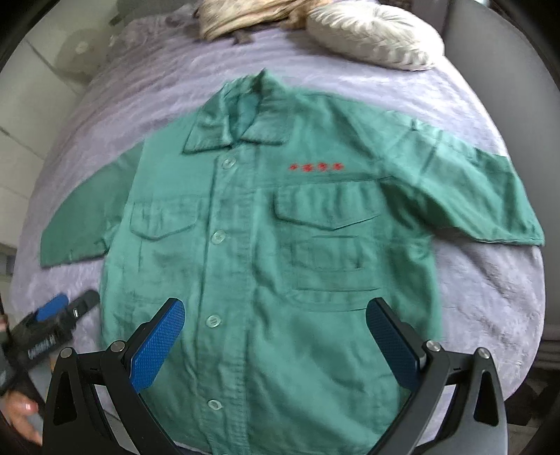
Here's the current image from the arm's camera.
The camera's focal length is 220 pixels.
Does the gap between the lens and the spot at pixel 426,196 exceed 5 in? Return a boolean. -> true
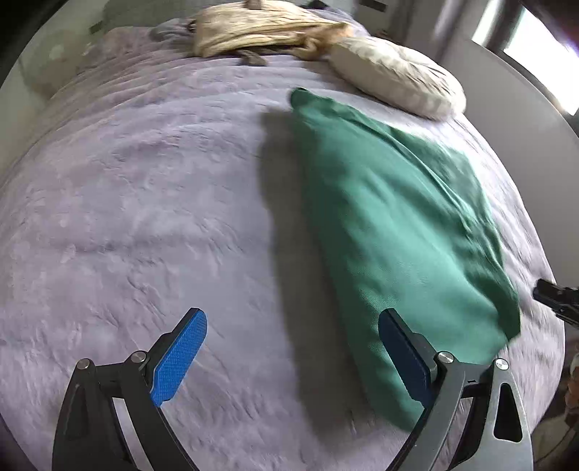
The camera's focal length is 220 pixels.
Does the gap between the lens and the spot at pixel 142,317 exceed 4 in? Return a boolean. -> true
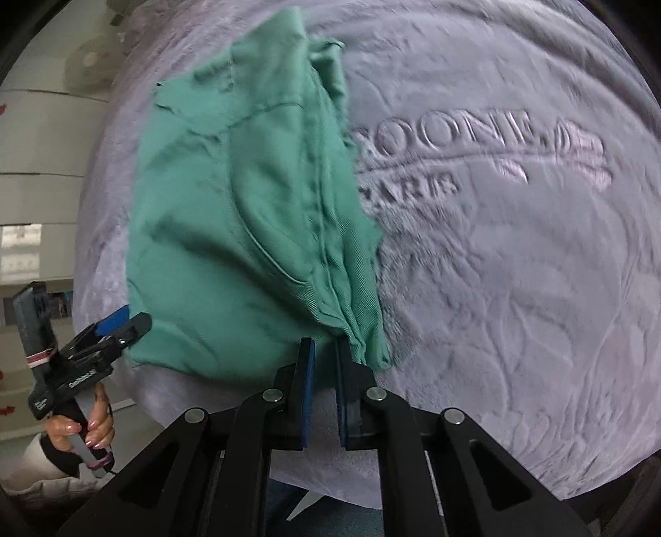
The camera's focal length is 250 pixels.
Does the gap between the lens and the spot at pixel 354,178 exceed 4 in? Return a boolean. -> true
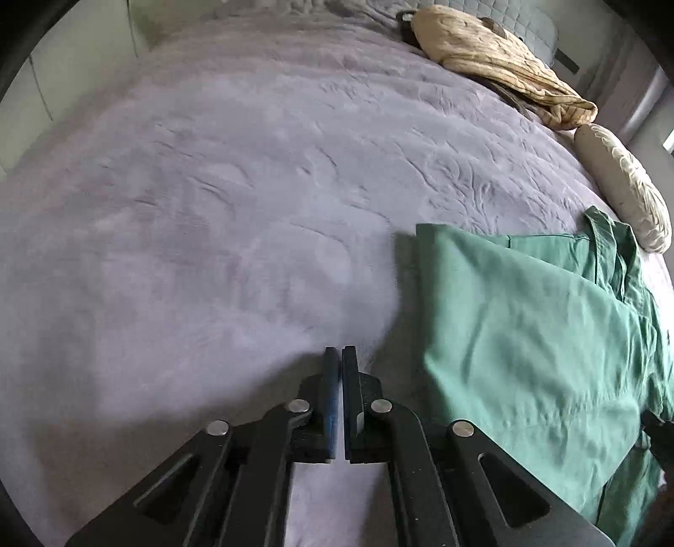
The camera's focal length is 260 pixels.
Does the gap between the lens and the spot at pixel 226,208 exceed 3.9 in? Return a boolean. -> true
